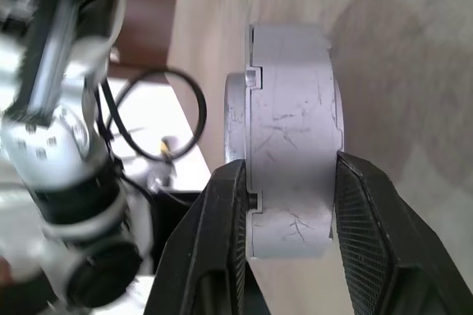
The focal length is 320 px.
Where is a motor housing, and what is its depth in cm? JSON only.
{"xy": [292, 136], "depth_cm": 9.1}
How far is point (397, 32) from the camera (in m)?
0.12
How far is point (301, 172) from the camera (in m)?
0.09
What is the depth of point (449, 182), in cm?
10.2
